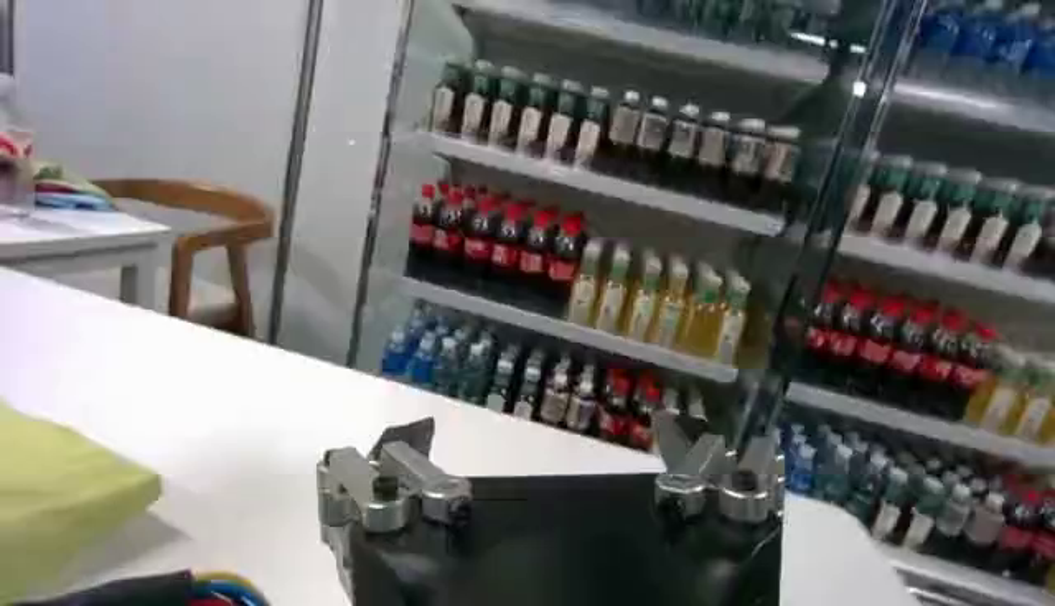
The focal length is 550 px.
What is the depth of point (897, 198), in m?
1.201
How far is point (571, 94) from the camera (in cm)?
127.5
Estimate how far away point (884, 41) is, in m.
1.025
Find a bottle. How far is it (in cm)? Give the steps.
Pixel: (614, 293)
Edge pixels: (605, 329), (625, 244)
Apparent size = √((625 − 605)² + (329 − 244)²) = 87 px
True size ≈ 21.7 cm
Distance = focal length × true size ÷ apparent size = 550 × 21.7 ÷ 87 = 137.2 cm
